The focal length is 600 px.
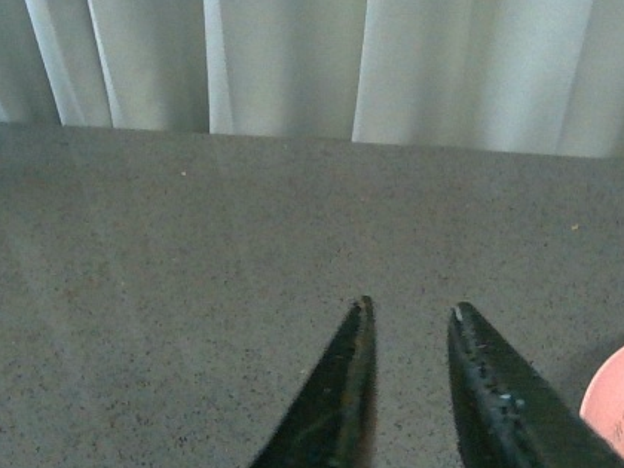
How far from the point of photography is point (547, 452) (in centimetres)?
6.5

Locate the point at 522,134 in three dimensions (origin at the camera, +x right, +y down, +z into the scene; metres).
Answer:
(0.212, -0.100, 0.580)

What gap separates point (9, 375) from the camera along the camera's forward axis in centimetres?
39.8

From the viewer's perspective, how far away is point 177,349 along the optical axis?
0.408 m

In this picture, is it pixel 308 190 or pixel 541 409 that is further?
pixel 308 190

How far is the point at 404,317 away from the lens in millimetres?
420

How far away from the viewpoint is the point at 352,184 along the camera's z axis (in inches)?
22.18

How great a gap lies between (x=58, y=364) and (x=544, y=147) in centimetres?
47.3

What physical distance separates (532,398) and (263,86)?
0.556 m

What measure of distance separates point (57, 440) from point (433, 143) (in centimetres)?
43.7

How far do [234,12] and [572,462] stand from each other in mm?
537

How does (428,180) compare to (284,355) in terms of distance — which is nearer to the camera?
(284,355)

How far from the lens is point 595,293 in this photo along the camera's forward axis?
430mm

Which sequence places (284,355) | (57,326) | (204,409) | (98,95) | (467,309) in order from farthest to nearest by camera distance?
(98,95)
(57,326)
(284,355)
(204,409)
(467,309)

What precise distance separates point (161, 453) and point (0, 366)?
0.137 meters

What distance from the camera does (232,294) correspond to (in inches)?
17.65

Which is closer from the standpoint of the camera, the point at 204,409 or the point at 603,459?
the point at 603,459

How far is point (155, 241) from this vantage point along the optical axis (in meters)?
0.506

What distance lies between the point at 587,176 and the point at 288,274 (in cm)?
31.5

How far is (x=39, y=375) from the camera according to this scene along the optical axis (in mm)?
397

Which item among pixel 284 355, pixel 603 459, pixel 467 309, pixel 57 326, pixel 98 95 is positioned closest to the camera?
pixel 603 459

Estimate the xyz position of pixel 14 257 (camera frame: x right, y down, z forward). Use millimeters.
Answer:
(-241, 18, 498)

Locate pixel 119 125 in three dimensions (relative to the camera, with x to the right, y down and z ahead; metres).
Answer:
(-0.212, -0.121, 0.663)
